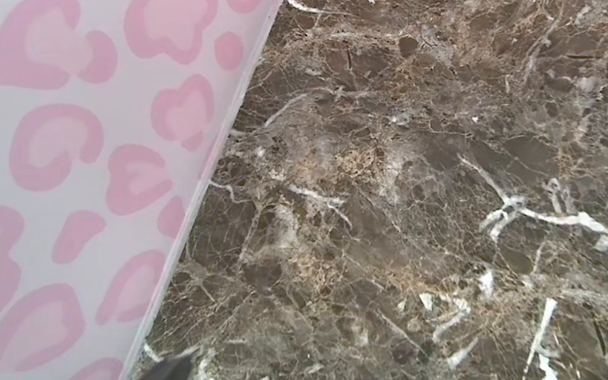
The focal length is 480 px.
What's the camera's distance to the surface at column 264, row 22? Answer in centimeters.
Somewhere near 48.4 centimeters.
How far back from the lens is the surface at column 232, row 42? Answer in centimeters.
Maybe 46.6 centimeters.
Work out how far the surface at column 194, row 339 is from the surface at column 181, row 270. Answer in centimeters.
About 4.9 centimeters, straight-line.
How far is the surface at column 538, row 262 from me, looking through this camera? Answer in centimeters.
About 27.9 centimeters.
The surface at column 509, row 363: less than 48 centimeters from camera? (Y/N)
Y
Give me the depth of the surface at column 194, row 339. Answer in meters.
0.391 meters.
